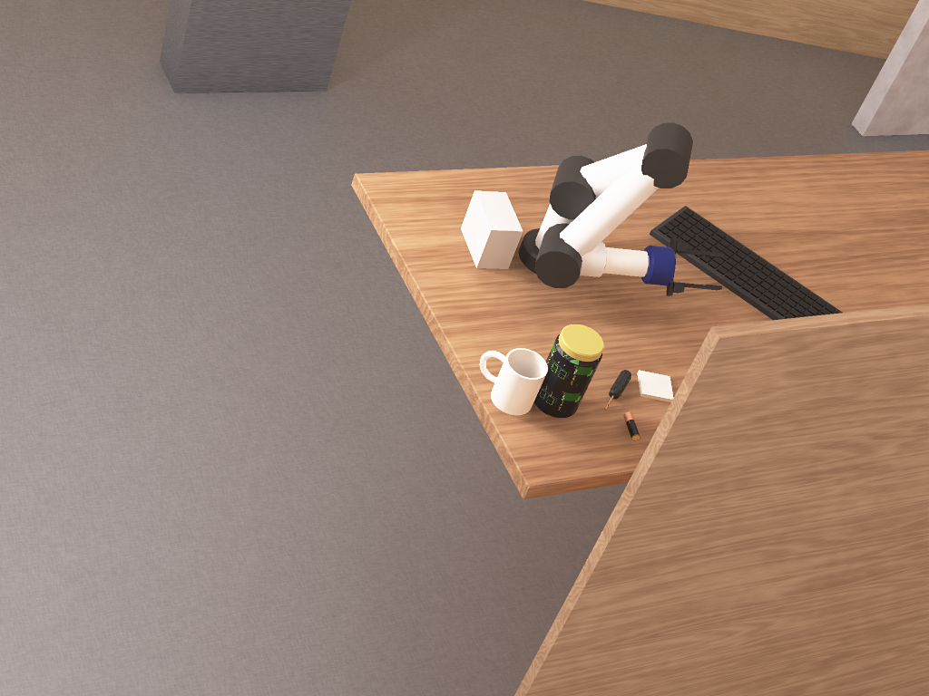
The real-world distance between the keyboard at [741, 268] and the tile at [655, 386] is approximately 41 cm.
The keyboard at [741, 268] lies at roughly 285 cm from the camera.
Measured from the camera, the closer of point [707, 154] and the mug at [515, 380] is the mug at [515, 380].
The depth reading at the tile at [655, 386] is 255 cm.
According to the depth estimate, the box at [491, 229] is 260 cm from the camera.
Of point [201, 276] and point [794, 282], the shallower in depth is point [794, 282].
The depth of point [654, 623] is 236 cm.
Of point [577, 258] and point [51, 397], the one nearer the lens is point [577, 258].
